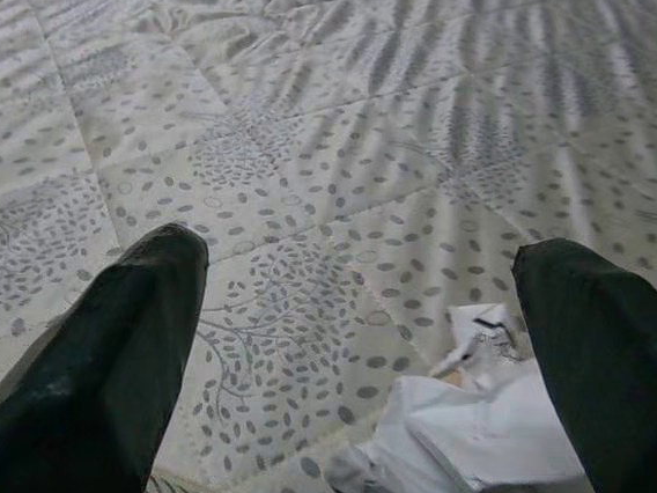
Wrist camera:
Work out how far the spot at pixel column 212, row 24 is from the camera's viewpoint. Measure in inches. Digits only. 17.1
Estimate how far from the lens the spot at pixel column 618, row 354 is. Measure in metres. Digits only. 0.068
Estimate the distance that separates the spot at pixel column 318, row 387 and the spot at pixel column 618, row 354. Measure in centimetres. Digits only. 14.8
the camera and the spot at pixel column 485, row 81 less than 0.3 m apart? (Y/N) N
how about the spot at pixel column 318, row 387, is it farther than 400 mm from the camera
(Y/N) N
